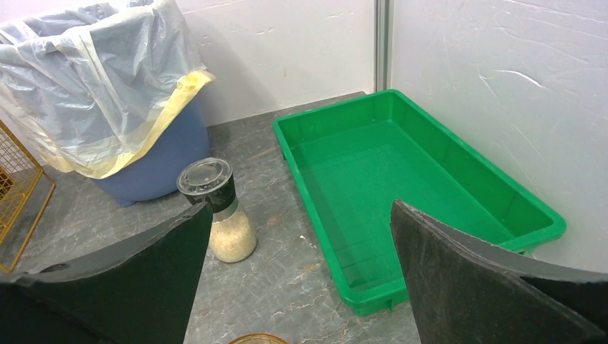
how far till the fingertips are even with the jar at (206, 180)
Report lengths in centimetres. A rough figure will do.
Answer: around 13cm
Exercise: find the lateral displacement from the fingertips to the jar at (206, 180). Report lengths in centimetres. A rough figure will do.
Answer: 10cm left
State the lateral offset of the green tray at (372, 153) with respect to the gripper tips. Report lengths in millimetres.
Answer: 125mm right
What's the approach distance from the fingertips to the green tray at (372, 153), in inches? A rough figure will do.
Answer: around 11in
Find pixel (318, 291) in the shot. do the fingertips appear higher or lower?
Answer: higher
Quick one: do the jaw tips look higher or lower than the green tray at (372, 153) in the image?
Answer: lower
